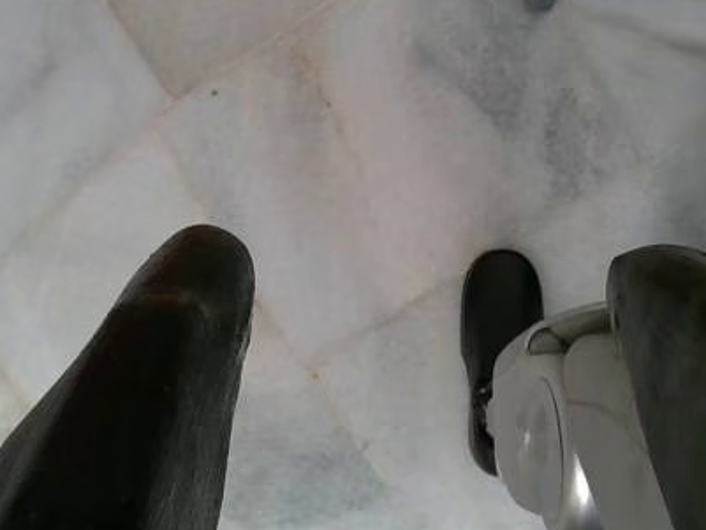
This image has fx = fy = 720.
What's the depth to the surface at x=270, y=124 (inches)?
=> The depth is 25.5 inches.
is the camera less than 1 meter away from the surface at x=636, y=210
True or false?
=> true
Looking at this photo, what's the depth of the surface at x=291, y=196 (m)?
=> That's 0.650 meters.
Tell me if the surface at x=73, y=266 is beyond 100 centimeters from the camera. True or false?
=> false
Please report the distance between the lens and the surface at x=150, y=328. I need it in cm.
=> Approximately 7.4 centimeters.
